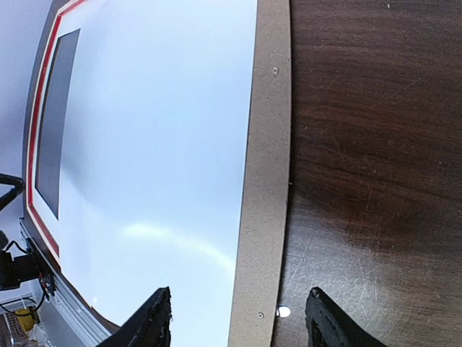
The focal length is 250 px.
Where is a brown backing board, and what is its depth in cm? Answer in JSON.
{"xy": [263, 181], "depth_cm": 15.5}
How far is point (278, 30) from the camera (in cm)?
14.5
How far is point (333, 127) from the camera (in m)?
0.133
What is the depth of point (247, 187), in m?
0.161
